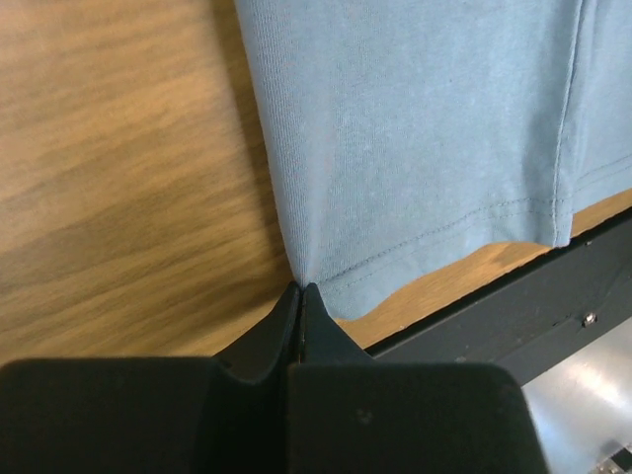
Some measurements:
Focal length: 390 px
Which sits closer to the camera, the surface at column 569, row 89 or the surface at column 447, row 338, in this frame?

the surface at column 569, row 89

how far the surface at column 569, row 89 from the surface at column 55, row 230

about 187 millimetres

I'm trying to figure out how much farther back the surface at column 571, row 160 is than the surface at column 86, row 380. Any idea?

about 131 millimetres

From this vantage point, how far off is the surface at column 55, row 230?

about 107 millimetres

Quick one: depth of the surface at column 392, row 238?

about 155 millimetres

